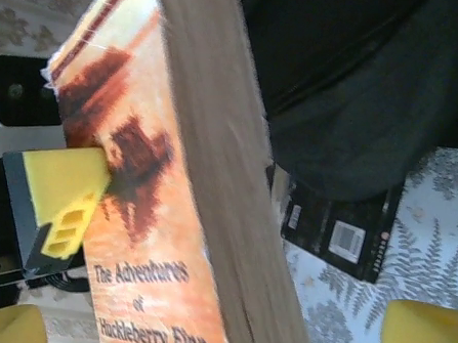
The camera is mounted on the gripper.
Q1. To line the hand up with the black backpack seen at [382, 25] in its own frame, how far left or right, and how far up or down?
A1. Move 11.3 cm right and 4.7 cm up.

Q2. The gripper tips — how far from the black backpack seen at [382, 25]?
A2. Estimated at 23.7 cm.

